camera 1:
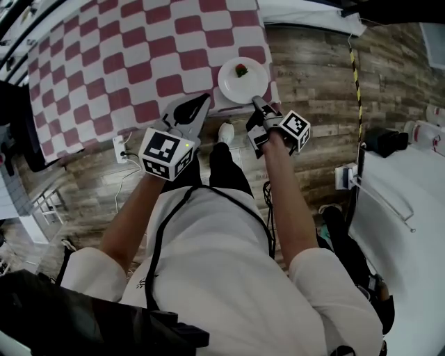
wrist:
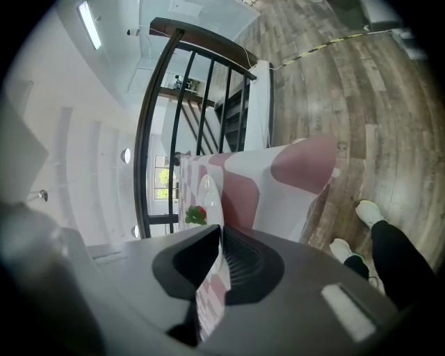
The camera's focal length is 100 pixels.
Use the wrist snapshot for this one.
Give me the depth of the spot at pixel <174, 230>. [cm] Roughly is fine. 77 centimetres.
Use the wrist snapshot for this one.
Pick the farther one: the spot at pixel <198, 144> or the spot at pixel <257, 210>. The spot at pixel <198, 144>.
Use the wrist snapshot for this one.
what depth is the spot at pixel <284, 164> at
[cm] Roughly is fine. 9 centimetres.
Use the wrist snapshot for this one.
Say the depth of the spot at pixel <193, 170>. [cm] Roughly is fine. 32 centimetres.
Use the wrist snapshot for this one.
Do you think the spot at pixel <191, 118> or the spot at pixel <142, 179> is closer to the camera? The spot at pixel <142, 179>.
